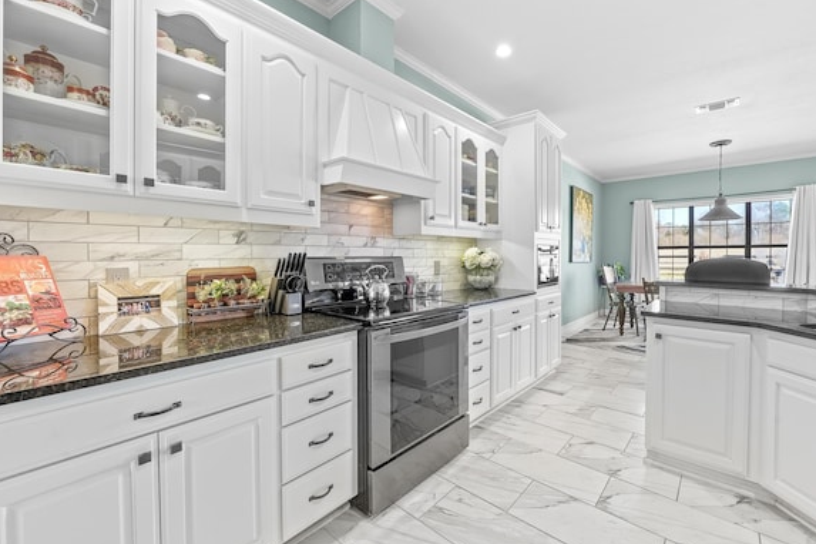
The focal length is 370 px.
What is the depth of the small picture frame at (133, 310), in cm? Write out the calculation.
Edges: (96, 309), (178, 301)
Physical span ≈ 36.4 cm
Span in the image = √((178 − 96)² + (309 − 301)²) = 82 px
Depth = focal length × physical span ÷ span in the image = 370 × 36.4 ÷ 82 = 164.2 cm
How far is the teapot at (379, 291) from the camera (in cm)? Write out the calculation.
Edges: (378, 275), (378, 308)
Physical span ≈ 20.5 cm
Span in the image = 308 − 275 = 33 px
Depth = focal length × physical span ÷ span in the image = 370 × 20.5 ÷ 33 = 229.8 cm
